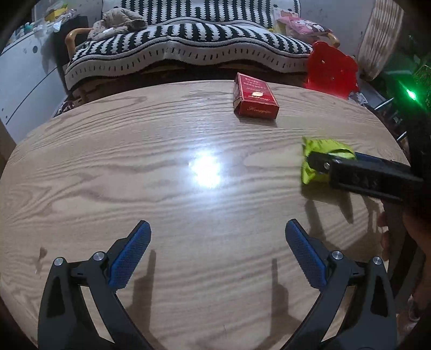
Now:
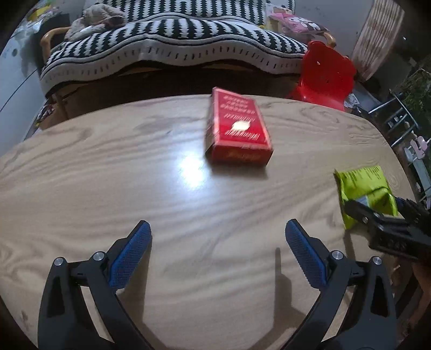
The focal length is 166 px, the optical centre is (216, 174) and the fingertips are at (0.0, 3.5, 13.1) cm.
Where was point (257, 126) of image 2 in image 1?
[268, 94]
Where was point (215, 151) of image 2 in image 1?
[242, 106]
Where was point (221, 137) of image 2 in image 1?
[244, 98]
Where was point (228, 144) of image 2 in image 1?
[250, 101]
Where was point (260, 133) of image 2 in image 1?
[270, 98]
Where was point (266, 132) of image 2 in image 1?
[274, 98]
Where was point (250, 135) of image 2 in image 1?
[264, 98]
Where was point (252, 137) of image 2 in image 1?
[265, 99]
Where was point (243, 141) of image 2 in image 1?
[259, 100]
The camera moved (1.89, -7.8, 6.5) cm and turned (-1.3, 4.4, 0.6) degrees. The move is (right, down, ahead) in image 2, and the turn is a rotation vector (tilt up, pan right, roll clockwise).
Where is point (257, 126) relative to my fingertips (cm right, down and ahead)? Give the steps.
Match in image 1: (268, 94)
Lens distortion: too large to triangulate
Depth by eye ≈ 16.0 cm
Right of the camera ≈ 4.3 cm
Down from the camera ≈ -5.0 cm
Offset = (right, down, depth) - fingertips = (4.3, -5.0, 16.0) - (0.0, 3.5, 13.1) = (4.3, -8.5, 2.9) cm
Between the fingers? no
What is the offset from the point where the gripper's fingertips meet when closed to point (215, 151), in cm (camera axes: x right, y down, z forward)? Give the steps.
Match in image 1: (242, 106)
Lens distortion: too large to triangulate
Depth by eye ≈ 14.6 cm
Right of the camera = (x - centre x) * depth / focal length = (215 - 216) * 14.6 / 166 = -0.1 cm
Down from the camera = (y - centre y) * depth / focal length = (151 - 174) * 14.6 / 166 = -2.0 cm
Offset = (right, down, depth) - fingertips = (-0.1, -2.0, 14.6) - (0.0, 3.5, 13.1) = (-0.1, -5.5, 1.5) cm
Between the fingers? no
